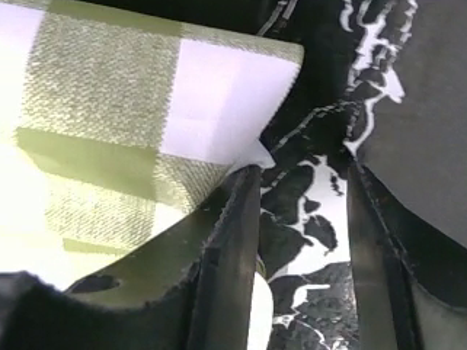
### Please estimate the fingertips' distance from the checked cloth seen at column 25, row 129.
67 millimetres

